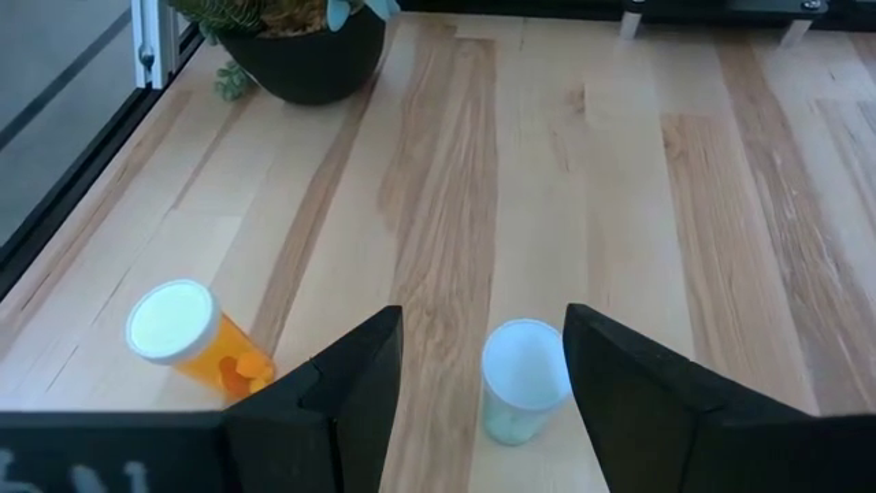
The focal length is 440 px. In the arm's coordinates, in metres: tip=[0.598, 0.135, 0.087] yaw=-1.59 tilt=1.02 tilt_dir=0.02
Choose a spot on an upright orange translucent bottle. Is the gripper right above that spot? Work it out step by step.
Upright orange translucent bottle: pixel (192, 340)
Spot straight below the gripper: (486, 356)
Offset right in the picture ≈ -0.087 m
Offset up in the picture ≈ 0.005 m
Picture right, in the arm's axes = (cos(yaw), sin(yaw)) = (cos(-1.59), sin(-1.59)) = (-0.019, -1.000)
Picture up, in the arm's axes = (-sin(yaw), cos(yaw)) = (1.000, -0.019)
Move = offset right · picture right + offset up · picture up = -0.087 · (-0.019, -1.000) + 0.005 · (1.000, -0.019) = (0.007, 0.087) m
Goal = tip + move = (0.598, 0.135) + (0.007, 0.087) = (0.605, 0.222) m
Length of the move = √(0.007² + 0.087²) = 0.087 m
Lined up (within 0.02 m)? 0.087 ≥ 0.02, so no
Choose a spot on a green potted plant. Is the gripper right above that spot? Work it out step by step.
Green potted plant: pixel (296, 49)
Spot straight below the gripper: (486, 356)
Offset right in the picture ≈ -0.090 m
Offset up in the picture ≈ 0.170 m
Picture right, in the arm's axes = (cos(yaw), sin(yaw)) = (cos(-1.59), sin(-1.59)) = (-0.019, -1.000)
Picture up, in the arm's axes = (-sin(yaw), cos(yaw)) = (1.000, -0.019)
Move = offset right · picture right + offset up · picture up = -0.090 · (-0.019, -1.000) + 0.170 · (1.000, -0.019) = (0.172, 0.087) m
Goal = tip + move = (0.598, 0.135) + (0.172, 0.087) = (0.770, 0.222) m
Length of the move = √(0.172² + 0.087²) = 0.193 m
Lined up (within 0.02 m)? 0.193 ≥ 0.02, so no
